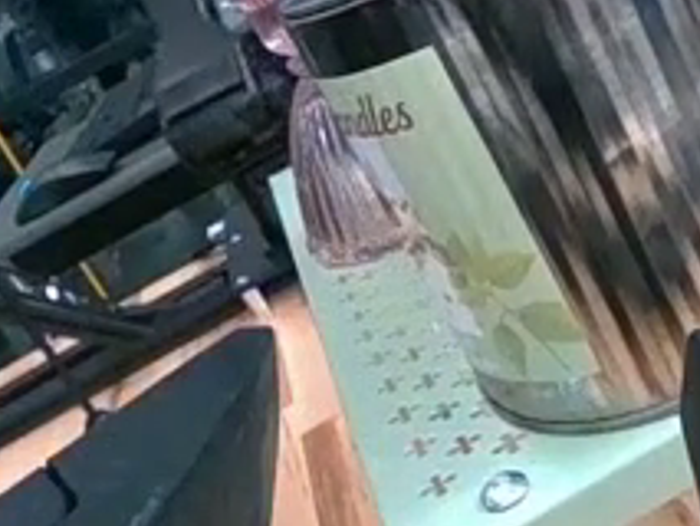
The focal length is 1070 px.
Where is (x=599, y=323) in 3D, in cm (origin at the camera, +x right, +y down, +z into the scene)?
(4.4, 1.1, 18.7)

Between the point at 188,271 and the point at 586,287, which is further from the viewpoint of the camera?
the point at 188,271

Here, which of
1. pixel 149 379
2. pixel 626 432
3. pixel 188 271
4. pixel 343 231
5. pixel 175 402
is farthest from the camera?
pixel 188 271

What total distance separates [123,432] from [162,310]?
2.493 ft

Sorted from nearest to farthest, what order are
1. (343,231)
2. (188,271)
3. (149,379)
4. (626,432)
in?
(626,432) < (343,231) < (149,379) < (188,271)

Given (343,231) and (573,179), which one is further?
(343,231)

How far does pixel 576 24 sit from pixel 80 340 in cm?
67.8

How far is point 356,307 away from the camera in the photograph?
309mm

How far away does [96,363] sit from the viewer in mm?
814

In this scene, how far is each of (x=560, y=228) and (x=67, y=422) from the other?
2.152 feet

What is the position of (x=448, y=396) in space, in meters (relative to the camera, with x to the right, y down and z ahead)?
(0.022, 0.029, 0.238)

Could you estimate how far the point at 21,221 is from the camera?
1.190 m

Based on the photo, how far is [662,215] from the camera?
0.180 m

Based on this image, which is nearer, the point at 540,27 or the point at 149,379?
the point at 540,27

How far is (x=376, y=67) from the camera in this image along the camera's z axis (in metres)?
0.176

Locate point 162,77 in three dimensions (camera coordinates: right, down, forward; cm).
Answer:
(-12.9, -12.9, 73.5)

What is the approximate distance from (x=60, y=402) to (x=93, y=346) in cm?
4.8

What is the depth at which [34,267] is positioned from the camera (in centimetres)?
117.8

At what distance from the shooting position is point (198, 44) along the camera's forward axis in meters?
0.724

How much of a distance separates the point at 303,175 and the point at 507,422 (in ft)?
0.505

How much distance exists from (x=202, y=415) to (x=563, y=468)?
0.404ft

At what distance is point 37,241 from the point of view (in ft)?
3.821

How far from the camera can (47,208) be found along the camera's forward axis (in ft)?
3.854
